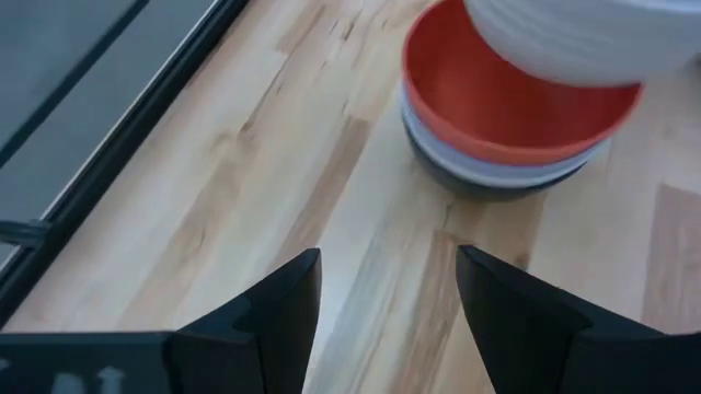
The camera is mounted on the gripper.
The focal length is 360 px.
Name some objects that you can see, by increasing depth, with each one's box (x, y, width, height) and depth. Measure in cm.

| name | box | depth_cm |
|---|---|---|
| white bowl | [401, 93, 207, 95] | 24.5 |
| red bowl | [403, 0, 238, 165] | 30.6 |

